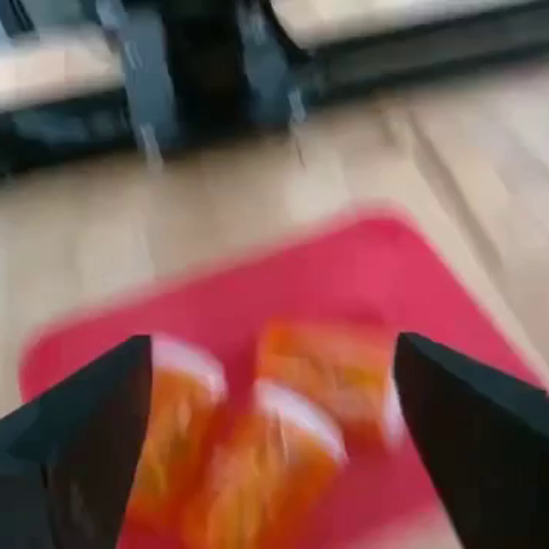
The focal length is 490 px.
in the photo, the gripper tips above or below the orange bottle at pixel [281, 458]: above
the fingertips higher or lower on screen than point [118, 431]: higher
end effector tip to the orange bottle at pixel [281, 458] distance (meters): 0.104
